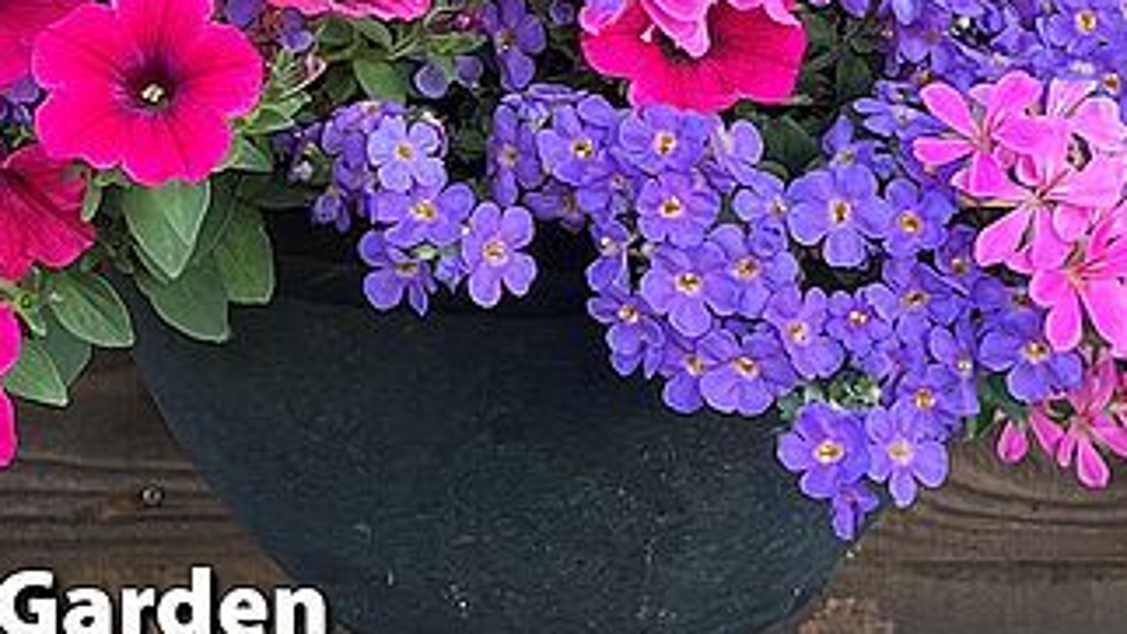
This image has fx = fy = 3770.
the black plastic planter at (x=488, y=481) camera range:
124.5 centimeters.
